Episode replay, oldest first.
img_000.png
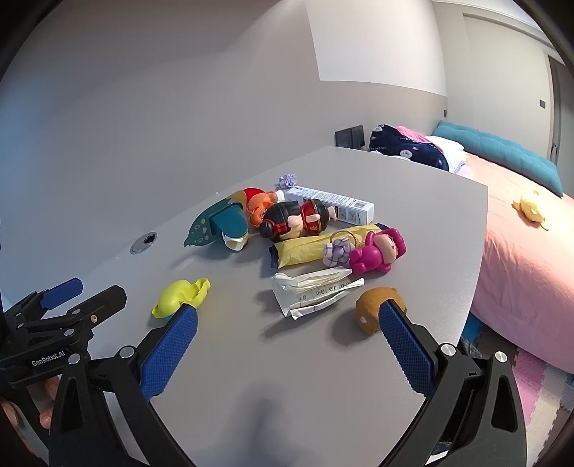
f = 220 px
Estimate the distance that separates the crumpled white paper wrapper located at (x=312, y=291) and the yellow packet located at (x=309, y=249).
About 2.3 inches.

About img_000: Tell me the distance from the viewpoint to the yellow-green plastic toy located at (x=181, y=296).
About 8.2 inches.

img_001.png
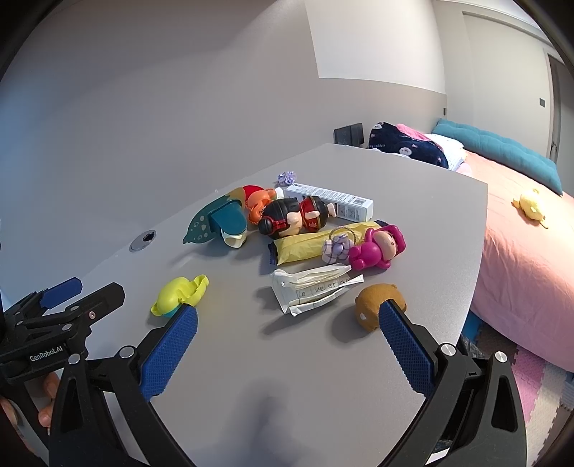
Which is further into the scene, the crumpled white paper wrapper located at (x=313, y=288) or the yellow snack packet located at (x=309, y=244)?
The yellow snack packet.

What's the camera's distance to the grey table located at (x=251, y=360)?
About 6.8 inches.

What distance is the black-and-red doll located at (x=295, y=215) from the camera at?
About 10.2 inches.

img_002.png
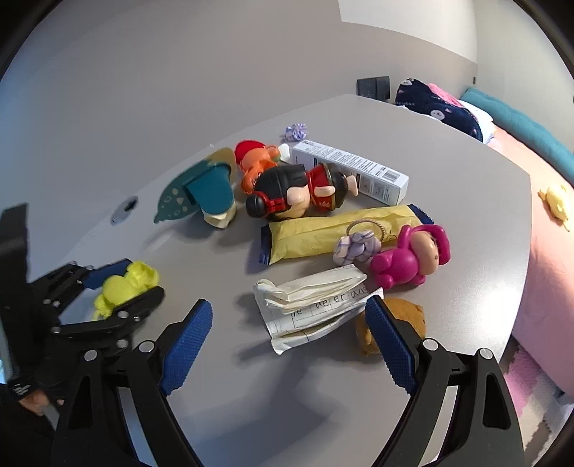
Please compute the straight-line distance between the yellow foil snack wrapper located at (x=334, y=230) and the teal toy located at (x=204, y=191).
About 4.9 inches.

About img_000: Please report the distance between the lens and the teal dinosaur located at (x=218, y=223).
About 10.9 inches.

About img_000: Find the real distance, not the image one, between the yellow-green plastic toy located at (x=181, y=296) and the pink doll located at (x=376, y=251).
About 8.2 inches.

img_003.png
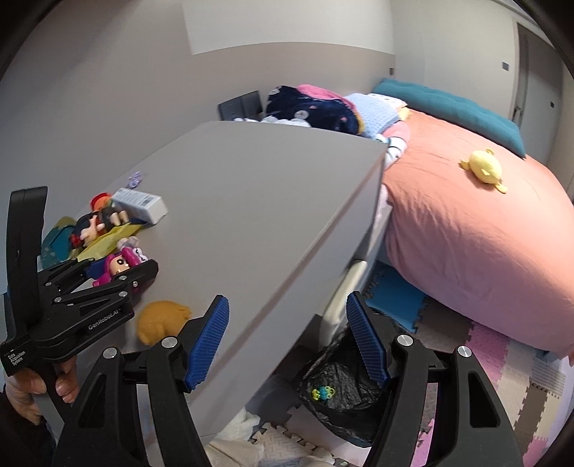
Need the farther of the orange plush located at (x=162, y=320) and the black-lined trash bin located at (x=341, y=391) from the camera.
The black-lined trash bin.

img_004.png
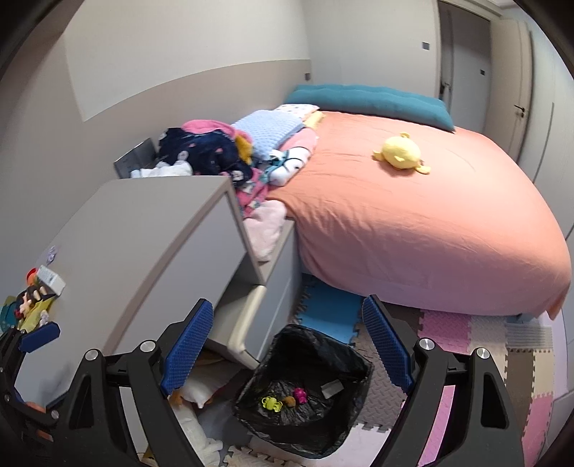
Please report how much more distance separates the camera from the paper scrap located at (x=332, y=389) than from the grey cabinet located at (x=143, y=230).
About 15.3 inches.

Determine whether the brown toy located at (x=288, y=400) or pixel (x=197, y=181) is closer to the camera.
Pixel (x=197, y=181).

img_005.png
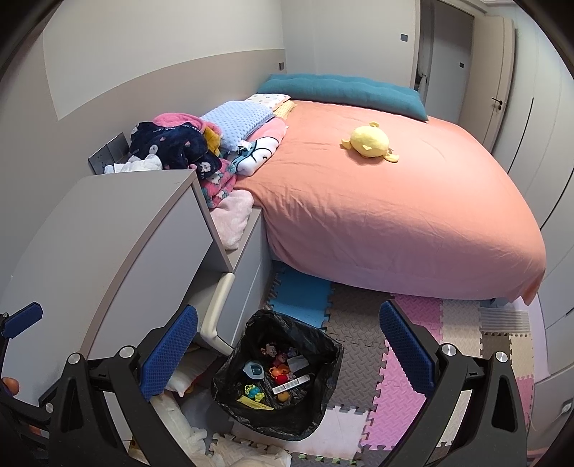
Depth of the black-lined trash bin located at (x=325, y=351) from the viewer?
About 25.5 inches.

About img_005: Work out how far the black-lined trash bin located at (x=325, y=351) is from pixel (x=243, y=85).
About 67.3 inches.

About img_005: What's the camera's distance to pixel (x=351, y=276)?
About 35.1 inches.

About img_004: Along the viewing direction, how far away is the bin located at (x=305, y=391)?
About 27.2 inches.

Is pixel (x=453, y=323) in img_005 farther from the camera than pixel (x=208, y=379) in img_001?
Yes.

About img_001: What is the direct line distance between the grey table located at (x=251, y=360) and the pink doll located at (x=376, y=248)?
About 6.3 inches.

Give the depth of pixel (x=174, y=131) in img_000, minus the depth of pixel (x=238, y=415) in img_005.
-4.9 inches.

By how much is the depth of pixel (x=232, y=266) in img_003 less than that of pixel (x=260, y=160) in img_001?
12.9 inches.

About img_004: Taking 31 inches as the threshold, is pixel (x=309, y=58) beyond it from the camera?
Yes.

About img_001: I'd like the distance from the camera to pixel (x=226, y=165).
About 18.3 inches.

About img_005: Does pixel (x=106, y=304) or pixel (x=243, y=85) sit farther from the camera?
Pixel (x=243, y=85).

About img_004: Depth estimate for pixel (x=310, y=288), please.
About 40.7 inches.

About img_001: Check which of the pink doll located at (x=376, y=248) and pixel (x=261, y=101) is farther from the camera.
Pixel (x=261, y=101).

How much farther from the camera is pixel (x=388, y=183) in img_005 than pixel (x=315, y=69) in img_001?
10.7 inches.

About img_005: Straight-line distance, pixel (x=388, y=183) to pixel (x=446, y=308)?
About 27.9 inches.

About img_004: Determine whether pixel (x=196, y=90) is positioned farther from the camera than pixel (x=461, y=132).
No.

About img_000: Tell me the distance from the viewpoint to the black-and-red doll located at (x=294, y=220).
About 10.2 inches.

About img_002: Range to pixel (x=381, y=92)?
About 21.2 inches.

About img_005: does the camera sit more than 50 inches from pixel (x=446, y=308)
No.

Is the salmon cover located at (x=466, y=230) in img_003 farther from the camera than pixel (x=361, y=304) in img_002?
Yes.

